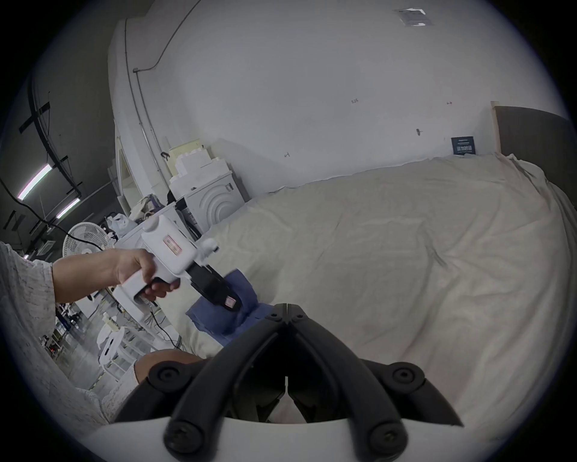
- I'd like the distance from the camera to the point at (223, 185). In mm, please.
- 1453 millimetres.
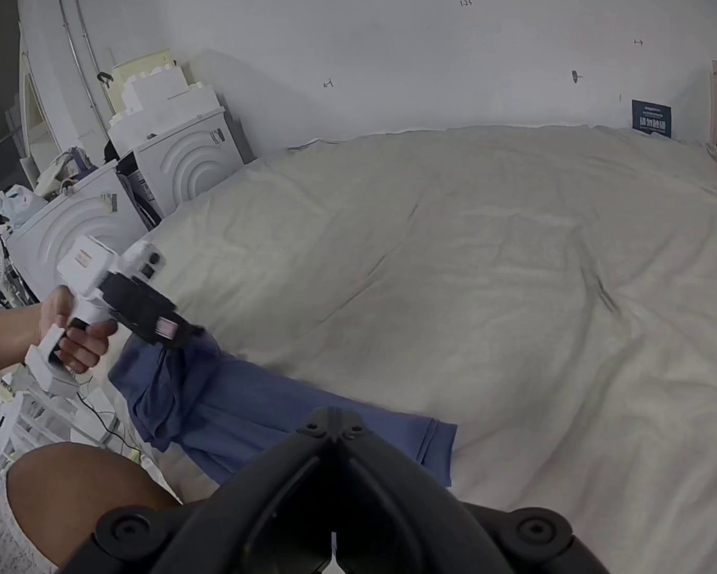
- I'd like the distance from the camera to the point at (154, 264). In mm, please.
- 299 millimetres.
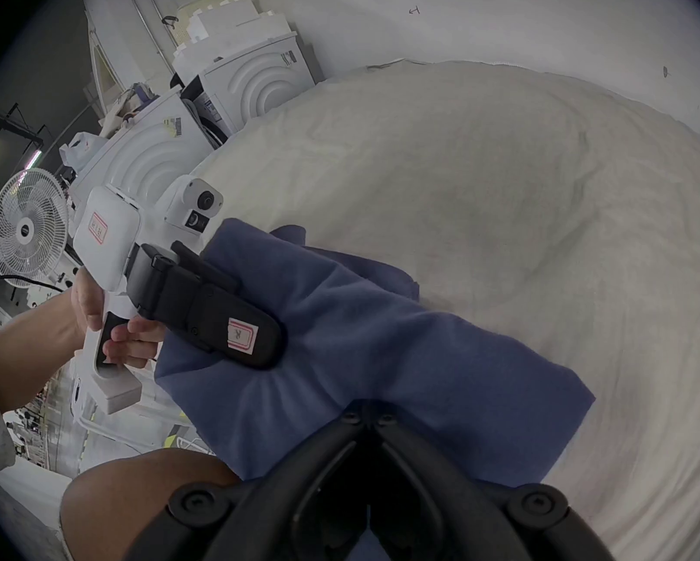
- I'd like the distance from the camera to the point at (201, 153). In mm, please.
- 797 millimetres.
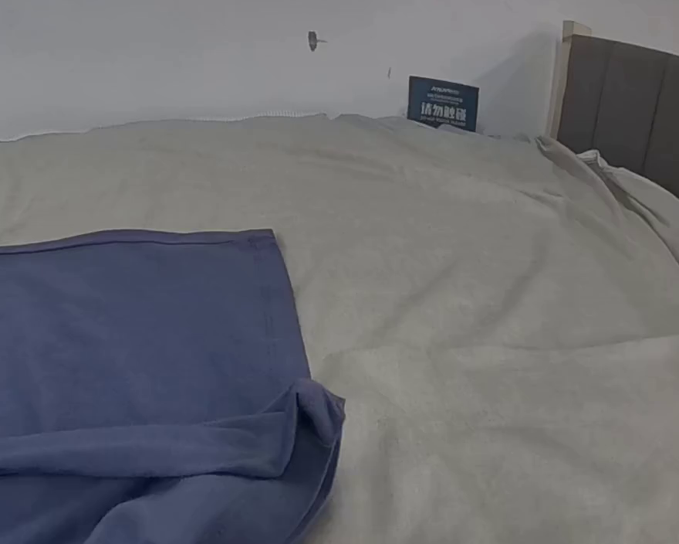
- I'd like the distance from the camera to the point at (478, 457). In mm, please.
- 196 millimetres.
